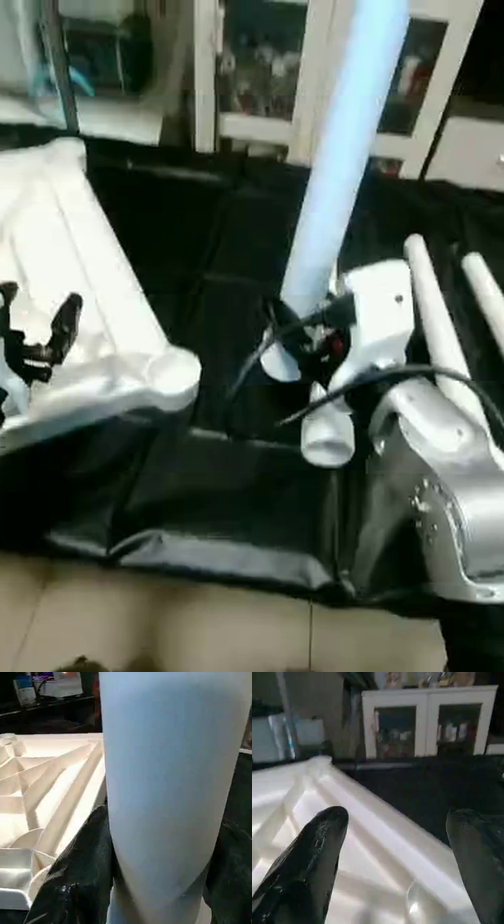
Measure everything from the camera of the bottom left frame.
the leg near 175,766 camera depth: 5 centimeters.
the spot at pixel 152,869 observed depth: 7 centimeters.
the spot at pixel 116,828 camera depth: 7 centimeters.
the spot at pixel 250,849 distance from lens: 6 centimeters.
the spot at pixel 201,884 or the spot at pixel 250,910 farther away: The spot at pixel 201,884.
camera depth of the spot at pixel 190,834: 6 centimeters.
